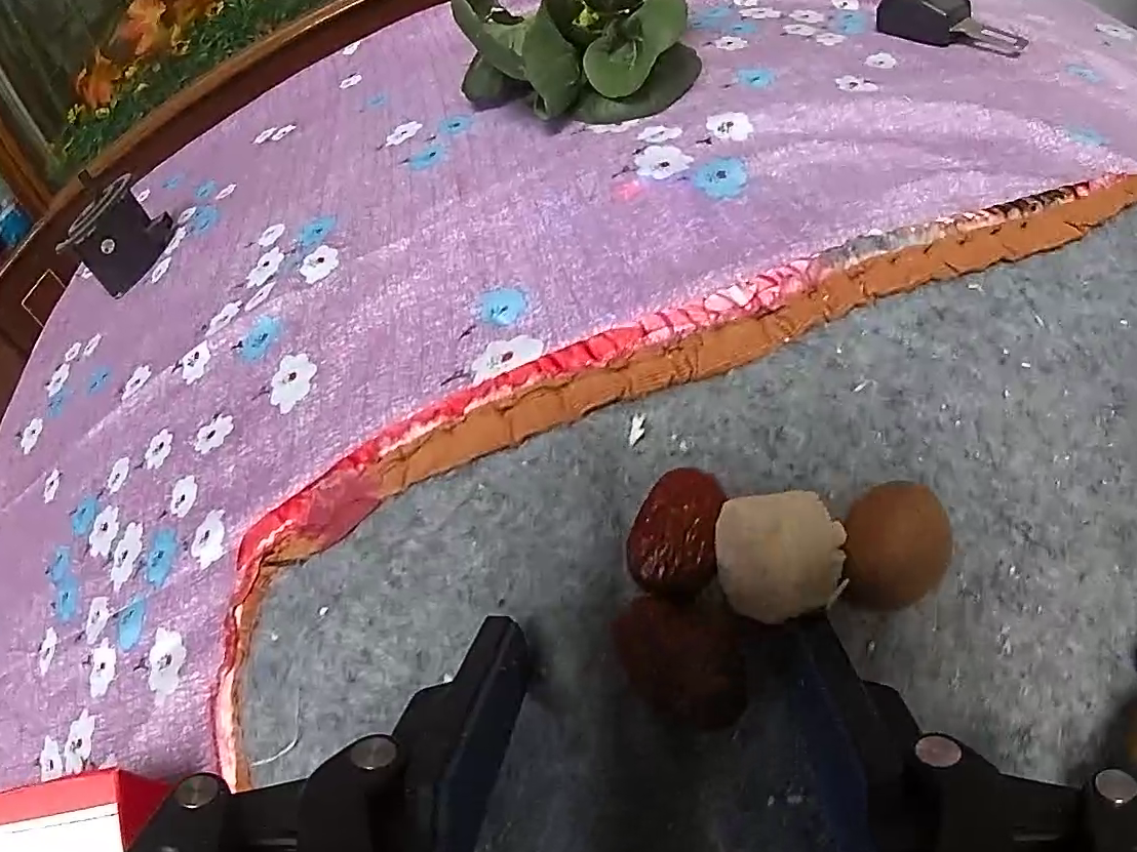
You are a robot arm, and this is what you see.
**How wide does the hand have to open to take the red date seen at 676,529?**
around 1.7 cm

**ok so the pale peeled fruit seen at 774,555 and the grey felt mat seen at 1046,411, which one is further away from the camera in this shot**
the grey felt mat

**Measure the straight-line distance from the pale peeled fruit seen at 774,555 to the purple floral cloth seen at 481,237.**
around 17.3 cm

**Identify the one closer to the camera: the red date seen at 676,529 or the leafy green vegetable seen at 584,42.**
the red date

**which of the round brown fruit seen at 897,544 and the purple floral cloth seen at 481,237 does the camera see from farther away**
the purple floral cloth

